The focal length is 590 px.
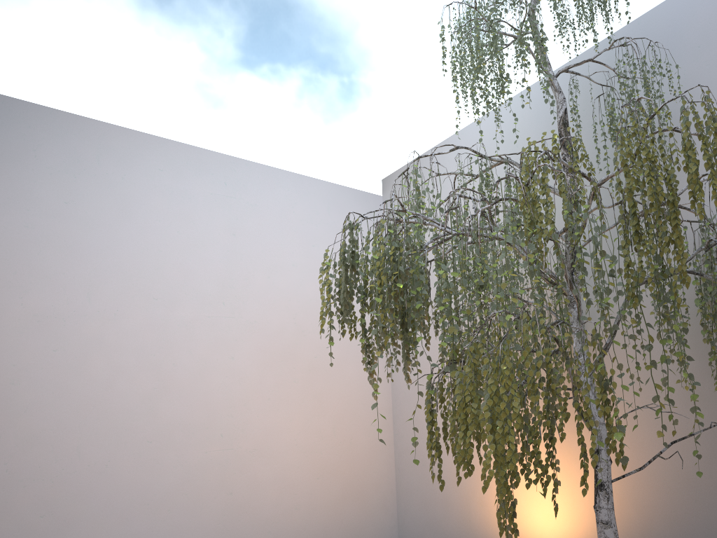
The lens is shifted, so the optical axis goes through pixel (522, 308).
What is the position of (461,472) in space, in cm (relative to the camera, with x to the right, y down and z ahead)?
(-43, 116, 418)

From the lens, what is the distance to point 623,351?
3379mm

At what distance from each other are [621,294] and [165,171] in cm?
344

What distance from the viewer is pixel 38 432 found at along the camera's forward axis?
3.13 meters

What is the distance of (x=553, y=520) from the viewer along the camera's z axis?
360cm

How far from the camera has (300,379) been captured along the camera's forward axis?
428cm

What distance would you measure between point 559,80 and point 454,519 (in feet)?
10.2

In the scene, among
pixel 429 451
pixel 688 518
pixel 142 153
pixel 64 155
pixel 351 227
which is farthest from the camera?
pixel 142 153

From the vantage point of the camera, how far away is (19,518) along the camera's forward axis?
3.00 m

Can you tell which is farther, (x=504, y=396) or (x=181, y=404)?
(x=181, y=404)

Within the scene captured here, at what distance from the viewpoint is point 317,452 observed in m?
4.25

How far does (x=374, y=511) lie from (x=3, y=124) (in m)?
3.38

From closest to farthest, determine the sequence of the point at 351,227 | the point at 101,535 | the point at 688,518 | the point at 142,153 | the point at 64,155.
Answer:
the point at 351,227, the point at 688,518, the point at 101,535, the point at 64,155, the point at 142,153

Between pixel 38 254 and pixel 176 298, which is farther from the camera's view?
pixel 176 298

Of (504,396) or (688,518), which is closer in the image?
(504,396)

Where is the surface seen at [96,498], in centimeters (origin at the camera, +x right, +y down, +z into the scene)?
(-234, 105, 326)

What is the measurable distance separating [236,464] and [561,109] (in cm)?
298

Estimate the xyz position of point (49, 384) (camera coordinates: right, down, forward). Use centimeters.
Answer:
(-258, 41, 321)

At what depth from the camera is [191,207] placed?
397cm

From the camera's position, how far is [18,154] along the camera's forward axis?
3325mm

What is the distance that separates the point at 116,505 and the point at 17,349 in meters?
1.00

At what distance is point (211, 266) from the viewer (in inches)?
157

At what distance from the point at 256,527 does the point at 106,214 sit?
2183mm
